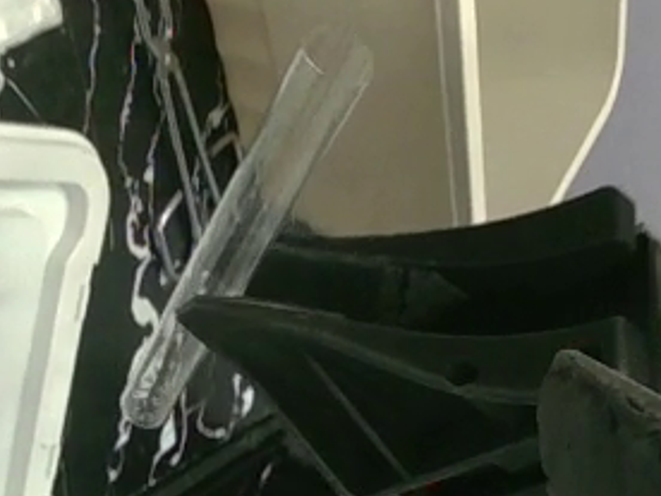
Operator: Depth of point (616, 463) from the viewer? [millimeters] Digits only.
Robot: 116
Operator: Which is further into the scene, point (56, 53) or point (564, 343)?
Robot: point (56, 53)
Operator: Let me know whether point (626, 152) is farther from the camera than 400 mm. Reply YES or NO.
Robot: YES
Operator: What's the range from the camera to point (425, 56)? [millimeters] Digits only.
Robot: 412
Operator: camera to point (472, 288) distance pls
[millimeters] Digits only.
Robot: 299
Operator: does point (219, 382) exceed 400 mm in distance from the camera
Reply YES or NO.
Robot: YES
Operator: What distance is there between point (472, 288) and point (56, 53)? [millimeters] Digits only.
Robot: 204
